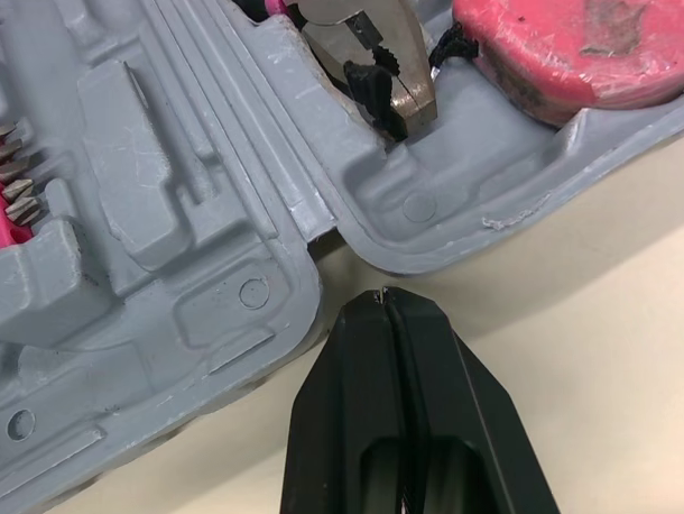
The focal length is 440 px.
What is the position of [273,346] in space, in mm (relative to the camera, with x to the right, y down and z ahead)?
(-16, 21, 101)

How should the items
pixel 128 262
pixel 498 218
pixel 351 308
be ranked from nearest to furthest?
pixel 351 308 → pixel 498 218 → pixel 128 262

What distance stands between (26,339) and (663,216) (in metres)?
0.170

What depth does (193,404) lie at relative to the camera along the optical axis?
10.1 cm

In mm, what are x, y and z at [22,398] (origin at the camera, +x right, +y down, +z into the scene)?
(-87, 39, 117)

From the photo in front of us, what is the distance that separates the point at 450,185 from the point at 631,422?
71 millimetres

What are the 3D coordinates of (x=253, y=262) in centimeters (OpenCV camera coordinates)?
(-2.4, 0.1, 11.8)

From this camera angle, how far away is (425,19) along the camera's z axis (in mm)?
130

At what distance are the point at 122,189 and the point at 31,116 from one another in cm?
6.2

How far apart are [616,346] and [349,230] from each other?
0.235 ft

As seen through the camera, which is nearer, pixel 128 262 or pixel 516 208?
pixel 516 208

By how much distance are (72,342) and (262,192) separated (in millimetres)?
69

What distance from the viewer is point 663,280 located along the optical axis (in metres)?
0.109

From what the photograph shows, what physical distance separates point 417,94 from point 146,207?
0.077 m

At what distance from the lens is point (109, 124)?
0.125 meters

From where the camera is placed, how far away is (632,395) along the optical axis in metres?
0.103

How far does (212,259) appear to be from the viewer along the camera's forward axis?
12.2cm

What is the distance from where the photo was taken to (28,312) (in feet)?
0.355

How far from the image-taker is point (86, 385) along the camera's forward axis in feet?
0.381

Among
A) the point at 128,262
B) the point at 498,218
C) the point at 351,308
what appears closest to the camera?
the point at 351,308

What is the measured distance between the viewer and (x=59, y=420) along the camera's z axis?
0.369 ft

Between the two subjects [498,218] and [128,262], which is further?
[128,262]

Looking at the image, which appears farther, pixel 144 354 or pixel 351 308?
pixel 144 354
